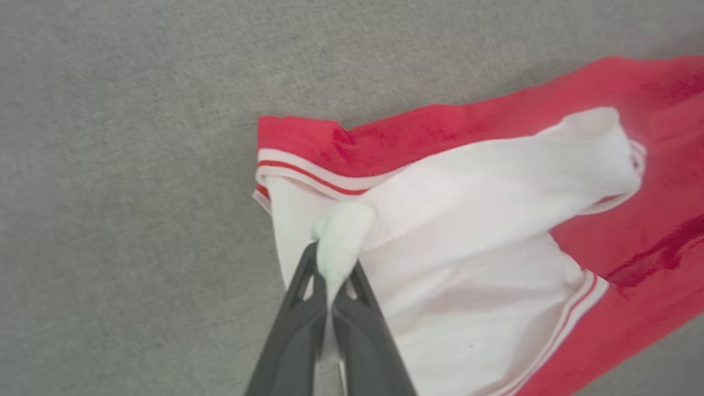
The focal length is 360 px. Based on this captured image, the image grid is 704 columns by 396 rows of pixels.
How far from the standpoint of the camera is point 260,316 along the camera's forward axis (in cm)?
18.9

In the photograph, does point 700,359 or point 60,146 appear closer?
point 60,146

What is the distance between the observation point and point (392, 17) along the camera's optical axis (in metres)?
0.21

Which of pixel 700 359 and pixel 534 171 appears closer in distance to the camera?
pixel 534 171

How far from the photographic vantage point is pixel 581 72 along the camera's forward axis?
21.6 cm

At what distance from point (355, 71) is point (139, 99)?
4.72 inches

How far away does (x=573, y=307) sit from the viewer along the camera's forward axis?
20.4cm

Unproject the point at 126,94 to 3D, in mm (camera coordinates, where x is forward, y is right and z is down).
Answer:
(185, -122, -56)

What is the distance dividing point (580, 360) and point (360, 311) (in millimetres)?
207

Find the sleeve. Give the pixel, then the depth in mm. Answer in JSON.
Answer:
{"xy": [490, 189], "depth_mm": 174}

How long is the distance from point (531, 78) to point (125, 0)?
0.24 m

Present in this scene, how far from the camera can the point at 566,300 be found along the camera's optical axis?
0.20 meters

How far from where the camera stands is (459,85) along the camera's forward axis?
21.3 centimetres

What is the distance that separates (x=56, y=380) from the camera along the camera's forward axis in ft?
0.57

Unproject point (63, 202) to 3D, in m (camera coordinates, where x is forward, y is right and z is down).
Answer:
(0.177, -0.151, 0.003)

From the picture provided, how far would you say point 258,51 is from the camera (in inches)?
7.75

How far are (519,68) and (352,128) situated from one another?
4.42 inches
